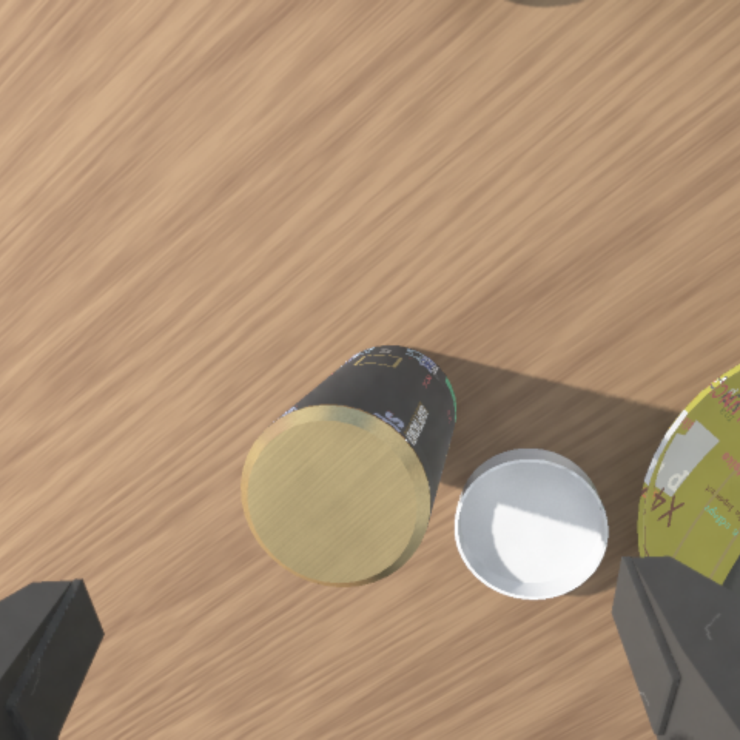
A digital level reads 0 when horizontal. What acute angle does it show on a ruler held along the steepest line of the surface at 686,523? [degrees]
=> 35
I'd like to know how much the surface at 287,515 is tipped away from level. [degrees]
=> 0
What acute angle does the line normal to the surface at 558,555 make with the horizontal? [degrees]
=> 90
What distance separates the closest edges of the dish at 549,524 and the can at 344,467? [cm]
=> 2
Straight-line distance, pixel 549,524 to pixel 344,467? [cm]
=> 16
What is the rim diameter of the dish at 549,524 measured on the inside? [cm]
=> 7
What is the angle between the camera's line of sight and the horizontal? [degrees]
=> 73
